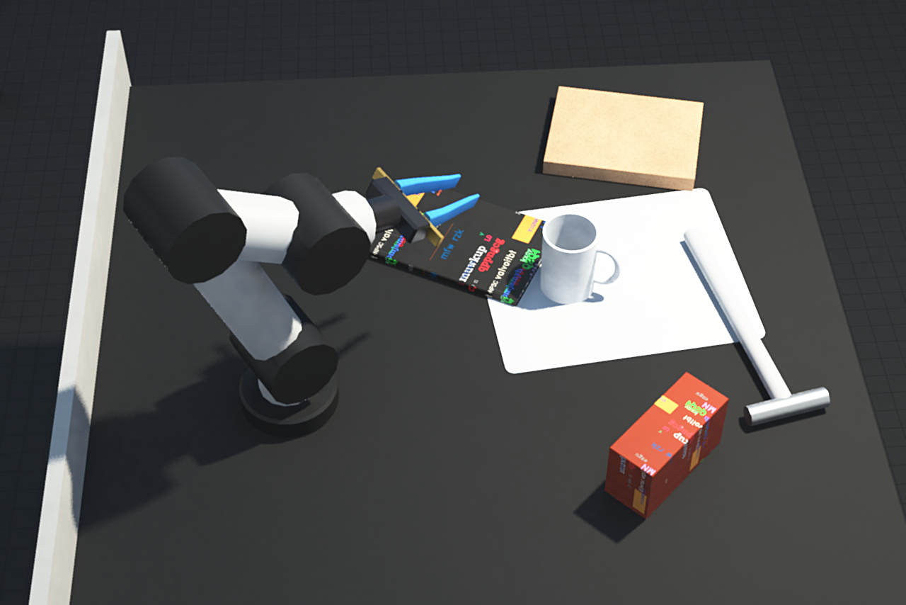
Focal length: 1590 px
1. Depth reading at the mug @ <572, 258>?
2.14 meters
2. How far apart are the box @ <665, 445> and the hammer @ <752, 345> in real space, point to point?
0.27 meters
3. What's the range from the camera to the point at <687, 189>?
2.36 meters
